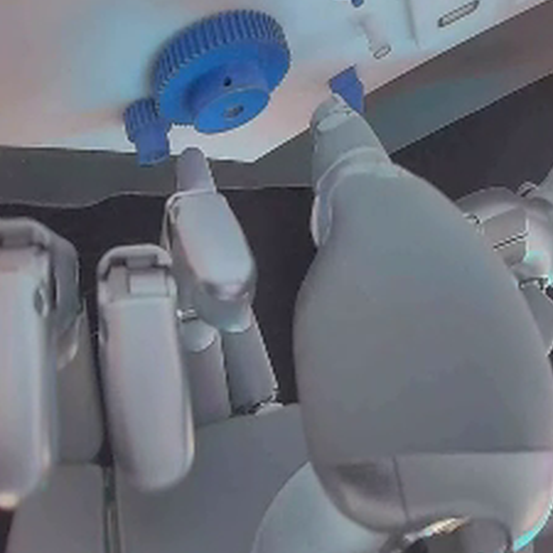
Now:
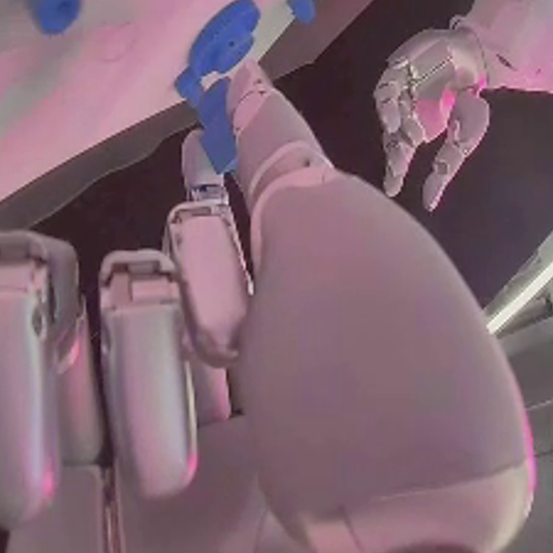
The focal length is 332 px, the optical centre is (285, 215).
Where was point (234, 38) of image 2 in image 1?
[238, 78]
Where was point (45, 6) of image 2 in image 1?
moved
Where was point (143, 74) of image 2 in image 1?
[65, 59]
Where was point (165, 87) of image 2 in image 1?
[115, 113]
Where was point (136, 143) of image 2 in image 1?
[69, 183]
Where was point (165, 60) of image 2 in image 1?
[112, 54]
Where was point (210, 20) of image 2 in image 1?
[207, 24]
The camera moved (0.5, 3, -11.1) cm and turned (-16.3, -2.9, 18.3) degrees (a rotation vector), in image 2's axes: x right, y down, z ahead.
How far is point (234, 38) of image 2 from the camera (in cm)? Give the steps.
Match in image 1: (238, 78)
Lens distortion: too large to triangulate
Depth by eye ≈ 22.5 cm
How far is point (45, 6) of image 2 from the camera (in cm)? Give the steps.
Match in image 1: it moved, so can't triangulate
Depth by eye ≈ 6.3 cm
